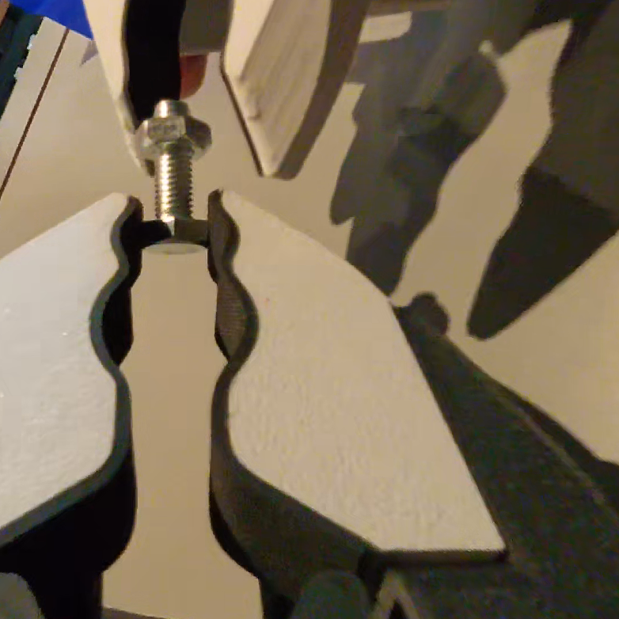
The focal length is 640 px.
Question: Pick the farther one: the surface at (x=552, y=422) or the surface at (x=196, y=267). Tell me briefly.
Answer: That's the surface at (x=196, y=267).

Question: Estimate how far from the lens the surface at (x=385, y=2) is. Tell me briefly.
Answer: I'd say 4.8 in.

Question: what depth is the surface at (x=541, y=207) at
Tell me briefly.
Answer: Around 5.9 in.

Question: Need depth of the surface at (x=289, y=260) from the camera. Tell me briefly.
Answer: About 4.2 in.

